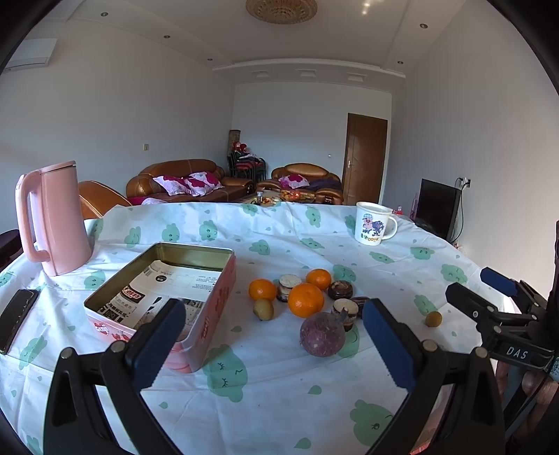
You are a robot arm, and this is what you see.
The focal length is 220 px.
<question>How far into the scene is the cloth-covered table located at 279,403, counting from the camera (centimetres)?</question>
<answer>15 cm</answer>
<question>Give me the depth of the small yellow-green fruit located at 263,309. In centimetres, please.</question>
<answer>25 cm</answer>
<question>From the cloth-covered table located at 279,403, how far is pixel 110,162 (centimetres)?</question>
<answer>285 cm</answer>
<question>Pixel 118,185 and pixel 297,259: which is further from the camera?</question>
<answer>pixel 118,185</answer>
<question>I'd like the distance from the camera to pixel 346,281. In centimetres, please.</question>
<answer>31 cm</answer>
<question>Taking depth into account, what's the distance between pixel 346,281 and the small yellow-green fruit located at 263,309 (centimetres)?</question>
<answer>14 cm</answer>
<question>Is pixel 317,165 in excess of 280 cm from the lens? (yes/no)</question>
<answer>yes</answer>
<question>Depth estimate for pixel 295,134, please. In centimetres, please.</question>
<answer>415 cm</answer>
